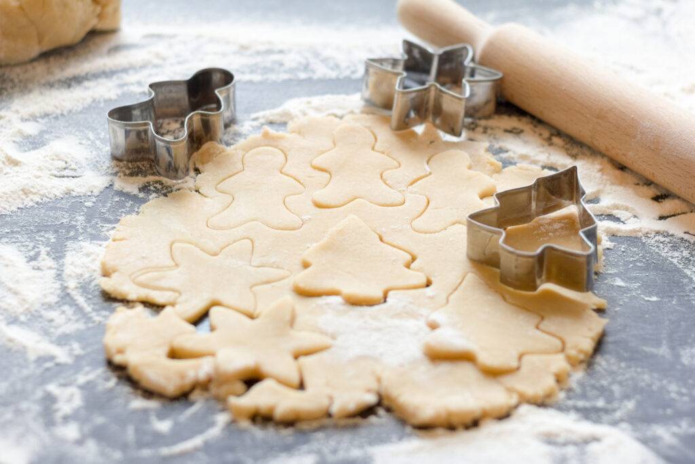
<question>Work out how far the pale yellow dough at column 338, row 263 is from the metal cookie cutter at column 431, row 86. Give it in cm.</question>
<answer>Approximately 14.3 cm</answer>
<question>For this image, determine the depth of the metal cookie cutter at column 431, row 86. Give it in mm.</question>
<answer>Approximately 606 mm</answer>
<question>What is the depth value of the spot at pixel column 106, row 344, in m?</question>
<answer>Approximately 0.471 m</answer>
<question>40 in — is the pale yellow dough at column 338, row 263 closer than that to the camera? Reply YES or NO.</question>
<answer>YES</answer>
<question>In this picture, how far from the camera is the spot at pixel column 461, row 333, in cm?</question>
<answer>Approximately 47.7 cm</answer>
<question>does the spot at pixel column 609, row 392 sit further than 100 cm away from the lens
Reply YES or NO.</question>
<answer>NO</answer>
